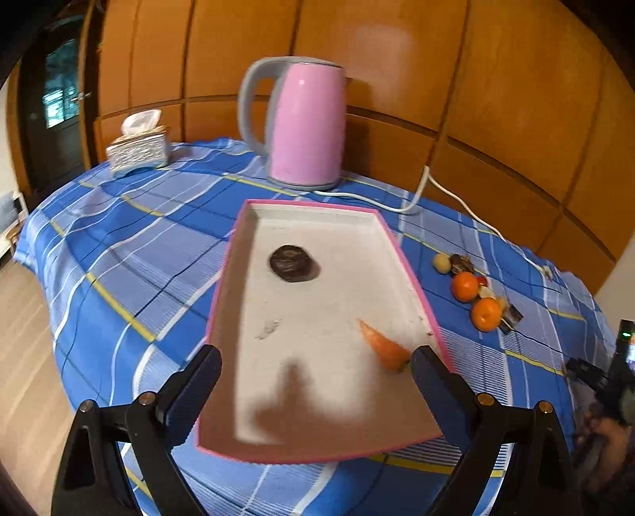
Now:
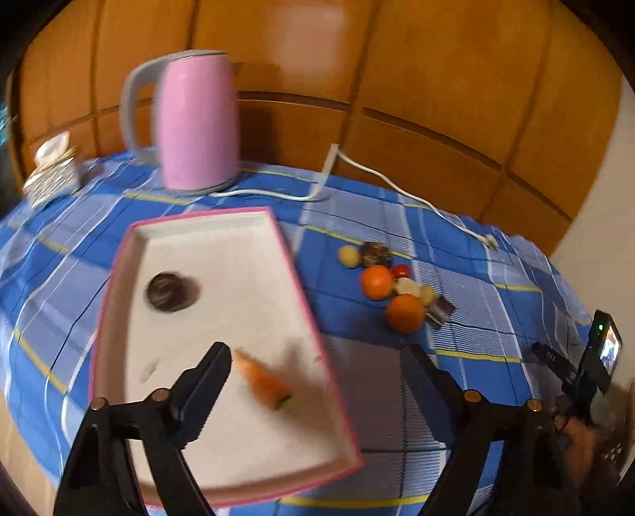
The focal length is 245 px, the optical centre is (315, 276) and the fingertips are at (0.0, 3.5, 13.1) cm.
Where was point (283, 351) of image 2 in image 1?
[397, 326]
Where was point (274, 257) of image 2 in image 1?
[386, 252]
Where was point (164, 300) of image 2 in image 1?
[292, 268]
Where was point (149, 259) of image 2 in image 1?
[262, 234]
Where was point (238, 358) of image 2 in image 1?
[362, 326]
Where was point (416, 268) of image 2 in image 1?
[490, 283]
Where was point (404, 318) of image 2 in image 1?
[487, 317]
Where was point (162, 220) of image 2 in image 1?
[276, 202]
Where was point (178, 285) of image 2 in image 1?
[306, 257]
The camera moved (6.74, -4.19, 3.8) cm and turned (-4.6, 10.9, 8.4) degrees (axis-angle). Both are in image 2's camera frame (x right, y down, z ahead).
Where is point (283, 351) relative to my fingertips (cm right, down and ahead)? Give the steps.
In image 1: (397, 326)
Lens distortion: too large to triangulate
Estimated depth ≈ 20.1 cm
Right of the camera ≈ -2.7 cm
Down from the camera ≈ 6.4 cm
From the fingertips = (right, down, depth) - fingertips = (-2.7, 6.4, 20.1) - (0.0, 3.5, 13.1) = (-2.7, 2.9, 7.0) cm
Would the fingertips close on that exact spot? no
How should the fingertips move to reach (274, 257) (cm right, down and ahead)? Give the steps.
In image 1: (386, 252)
Lens distortion: small
Corrected for the turn = (386, 252) rotated by (4.6, -10.9, -8.4) degrees = (333, 227)
Parallax in x = 333 - 274 = 59 px
Pixels from centre = 333 - 315 = 18 px
Depth = (focal length * move right - pixels from centre * move ahead) / parallax = (245 * 6.74 - 18 * 3.8) / 59 = (1651.3 - 68.4) / 59 = 1582.9 / 59 = 26.8 cm
Right of the camera = (x - centre x) * depth / focal length = (274 - 315) * 26.8 / 245 = -4.5 cm
Down from the camera = (y - centre y) * depth / focal length = (257 - 276) * 26.8 / 245 = -2.1 cm
From the fingertips = (right, down, depth) - fingertips = (-4.5, -2.1, 26.8) - (0.0, 3.5, 13.1) = (-4.5, -5.6, 13.7) cm
Would the fingertips close on that exact spot? no
